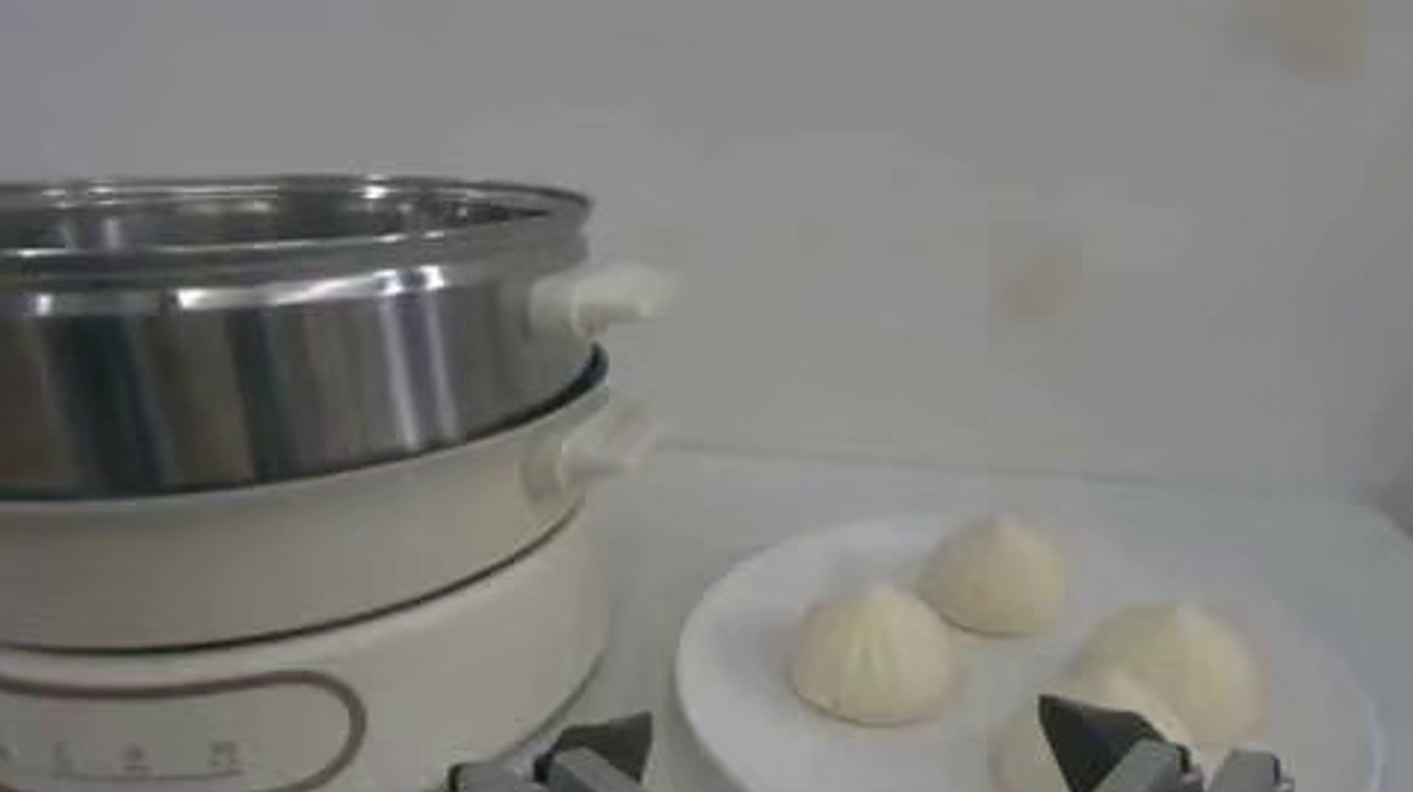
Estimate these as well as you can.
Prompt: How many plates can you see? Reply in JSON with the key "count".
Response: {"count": 1}

Prompt: Quick check: the baozi at (879, 654) wider than 100 mm? (yes/no)
Response: no

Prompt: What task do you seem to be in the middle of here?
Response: Loading food into a steamer

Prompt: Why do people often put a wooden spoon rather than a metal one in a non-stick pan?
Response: A wooden spoon is less likely to scratch the non-stick coating.

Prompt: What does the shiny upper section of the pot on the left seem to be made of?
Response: Stainless steel

